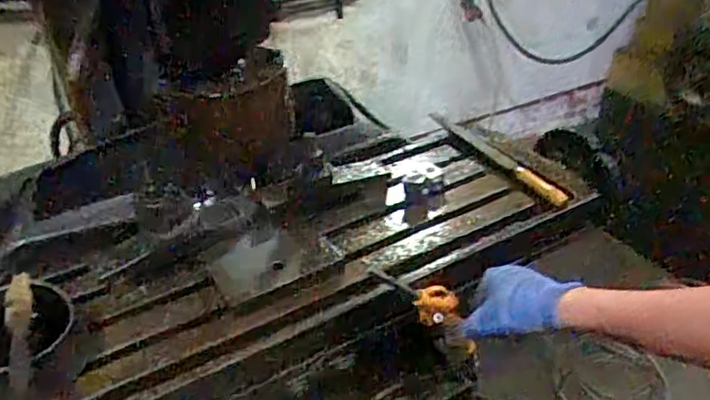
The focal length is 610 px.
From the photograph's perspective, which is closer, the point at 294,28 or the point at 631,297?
the point at 631,297

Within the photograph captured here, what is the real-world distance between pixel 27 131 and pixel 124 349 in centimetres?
125.7

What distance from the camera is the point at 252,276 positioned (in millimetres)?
619

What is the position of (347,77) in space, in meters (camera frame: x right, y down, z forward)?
(-0.024, -0.405, 2.005)

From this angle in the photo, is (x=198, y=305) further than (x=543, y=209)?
No

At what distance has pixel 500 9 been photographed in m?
2.210

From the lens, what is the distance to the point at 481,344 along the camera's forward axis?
0.597 metres

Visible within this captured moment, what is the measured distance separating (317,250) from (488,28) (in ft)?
5.829

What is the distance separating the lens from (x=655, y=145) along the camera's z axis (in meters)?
0.736

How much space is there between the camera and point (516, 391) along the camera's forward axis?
60.4cm

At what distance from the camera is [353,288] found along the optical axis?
2.072 feet

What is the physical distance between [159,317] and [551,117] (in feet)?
7.578

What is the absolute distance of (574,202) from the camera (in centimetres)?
73.8

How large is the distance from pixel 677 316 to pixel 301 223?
38.3 cm

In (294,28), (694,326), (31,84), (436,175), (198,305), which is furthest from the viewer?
(294,28)

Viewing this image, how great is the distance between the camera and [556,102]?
260.4 centimetres

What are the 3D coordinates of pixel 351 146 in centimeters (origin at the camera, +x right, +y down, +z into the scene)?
(-0.5, -7.3, 82.9)

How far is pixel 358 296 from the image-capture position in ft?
2.050

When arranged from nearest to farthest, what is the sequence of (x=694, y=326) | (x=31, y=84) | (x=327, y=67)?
(x=694, y=326), (x=31, y=84), (x=327, y=67)

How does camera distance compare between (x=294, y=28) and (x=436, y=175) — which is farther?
(x=294, y=28)

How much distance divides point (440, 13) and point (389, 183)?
4.707 ft

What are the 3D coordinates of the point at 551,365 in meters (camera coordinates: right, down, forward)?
(0.189, 0.159, 0.585)

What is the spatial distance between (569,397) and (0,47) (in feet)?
4.748
